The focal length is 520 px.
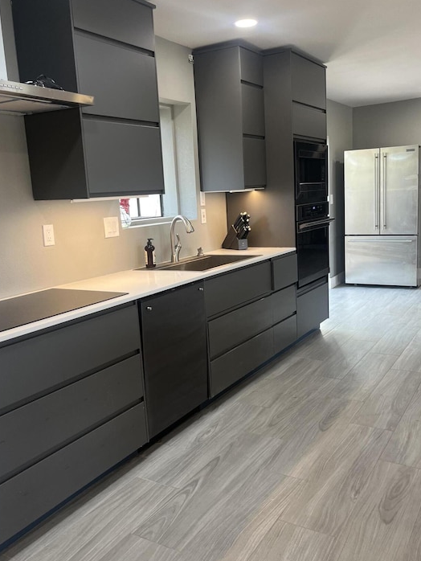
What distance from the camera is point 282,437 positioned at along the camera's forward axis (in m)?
2.81

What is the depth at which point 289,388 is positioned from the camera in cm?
349

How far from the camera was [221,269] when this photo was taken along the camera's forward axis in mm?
3256

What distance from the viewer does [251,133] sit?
3.94 m

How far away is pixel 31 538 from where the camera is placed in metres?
2.08

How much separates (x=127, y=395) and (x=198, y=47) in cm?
262

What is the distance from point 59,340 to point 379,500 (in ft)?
4.96

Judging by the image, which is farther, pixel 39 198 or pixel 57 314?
pixel 39 198

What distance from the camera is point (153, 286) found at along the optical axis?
273 centimetres

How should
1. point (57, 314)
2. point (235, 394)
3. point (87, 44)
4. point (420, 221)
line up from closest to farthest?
point (57, 314) < point (87, 44) < point (235, 394) < point (420, 221)

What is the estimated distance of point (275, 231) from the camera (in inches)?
167

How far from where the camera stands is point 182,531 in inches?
81.8

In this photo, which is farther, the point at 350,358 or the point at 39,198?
the point at 350,358

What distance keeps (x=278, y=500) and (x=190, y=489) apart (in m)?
0.41

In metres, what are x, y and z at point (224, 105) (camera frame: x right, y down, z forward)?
(0.10, -1.28, 3.84)

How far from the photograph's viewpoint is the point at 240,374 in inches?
138

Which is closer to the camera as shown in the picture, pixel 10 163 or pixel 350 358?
pixel 10 163

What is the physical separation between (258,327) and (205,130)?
1526 millimetres

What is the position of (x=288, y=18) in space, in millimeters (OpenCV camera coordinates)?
(491, -1658, 3298)

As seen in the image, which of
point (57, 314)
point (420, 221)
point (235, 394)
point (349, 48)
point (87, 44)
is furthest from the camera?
point (420, 221)

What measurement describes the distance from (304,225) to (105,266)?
1821 millimetres

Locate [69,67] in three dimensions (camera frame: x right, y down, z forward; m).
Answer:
(-0.68, -1.02, 2.53)

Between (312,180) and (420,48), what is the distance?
134cm
